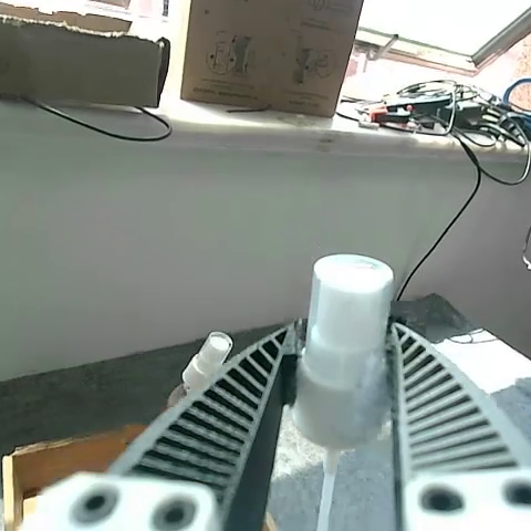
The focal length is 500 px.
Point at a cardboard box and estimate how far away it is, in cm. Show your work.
Pixel: (45, 61)
Opposite edges: (56, 101), (66, 24)
Span in the image = √((66 − 56)² + (101 − 24)²) = 78 px
Real span ≈ 5.1 cm
Distance from the camera = focal length × real span / span in the image = 500 × 5.1 / 78 = 32.7 cm
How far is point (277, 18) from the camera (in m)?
0.48
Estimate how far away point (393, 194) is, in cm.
64.1
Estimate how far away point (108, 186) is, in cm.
43.3
